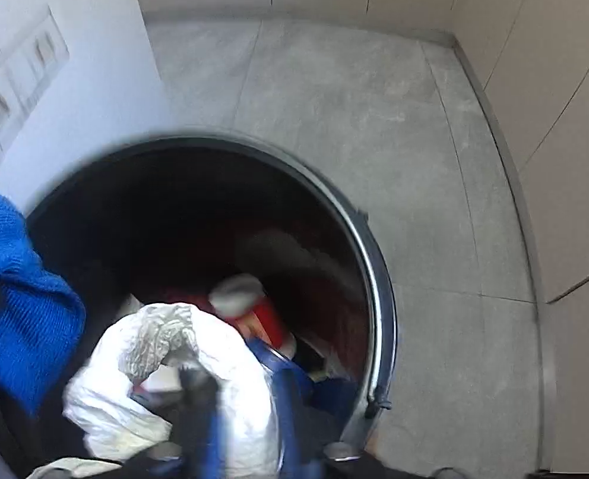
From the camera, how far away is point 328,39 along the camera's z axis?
1446 millimetres

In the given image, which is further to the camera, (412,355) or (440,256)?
(440,256)

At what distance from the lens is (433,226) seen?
99.5 cm

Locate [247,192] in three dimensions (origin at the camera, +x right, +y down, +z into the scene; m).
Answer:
(-0.031, -0.032, 0.247)

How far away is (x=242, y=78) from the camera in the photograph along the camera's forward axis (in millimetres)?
1274

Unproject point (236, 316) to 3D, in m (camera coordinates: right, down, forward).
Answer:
(-0.052, 0.069, 0.319)

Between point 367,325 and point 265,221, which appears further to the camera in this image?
point 265,221

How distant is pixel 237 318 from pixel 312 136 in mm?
914

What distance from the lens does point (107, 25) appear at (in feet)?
1.396

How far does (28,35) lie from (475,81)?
1523 mm

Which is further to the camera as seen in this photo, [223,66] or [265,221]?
[223,66]

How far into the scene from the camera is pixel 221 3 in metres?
1.452

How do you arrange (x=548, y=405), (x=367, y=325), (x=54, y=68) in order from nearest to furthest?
(x=367, y=325), (x=54, y=68), (x=548, y=405)

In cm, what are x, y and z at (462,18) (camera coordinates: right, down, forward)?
(77.5, -100.1, 128.4)

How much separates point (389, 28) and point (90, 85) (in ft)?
5.041

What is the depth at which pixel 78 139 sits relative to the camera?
41.2cm

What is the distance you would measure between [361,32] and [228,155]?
5.326 feet

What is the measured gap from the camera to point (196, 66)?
4.319 ft

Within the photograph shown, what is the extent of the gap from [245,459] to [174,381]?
41 millimetres

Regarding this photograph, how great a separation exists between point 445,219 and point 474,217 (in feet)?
0.370

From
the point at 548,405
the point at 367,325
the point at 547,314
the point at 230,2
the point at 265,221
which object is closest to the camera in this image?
the point at 367,325

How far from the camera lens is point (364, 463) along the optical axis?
0.069 metres

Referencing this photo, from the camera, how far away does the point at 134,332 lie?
0.115 metres
